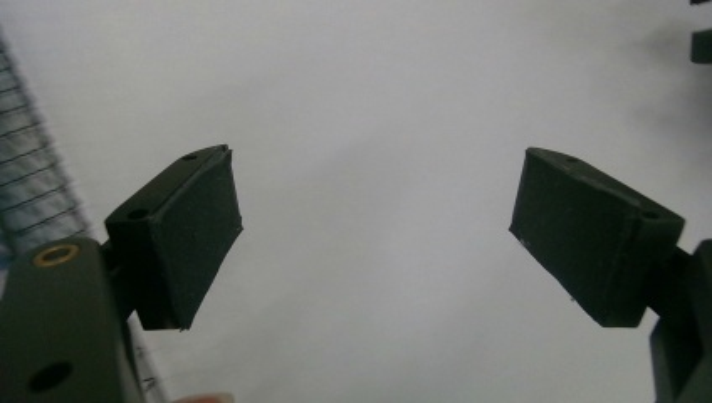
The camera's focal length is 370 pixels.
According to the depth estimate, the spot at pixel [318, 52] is 0.241 m from the camera.
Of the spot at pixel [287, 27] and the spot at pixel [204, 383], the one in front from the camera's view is the spot at pixel [204, 383].
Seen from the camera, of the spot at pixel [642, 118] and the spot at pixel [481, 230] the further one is the spot at pixel [642, 118].
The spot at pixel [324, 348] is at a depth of 0.177 m.
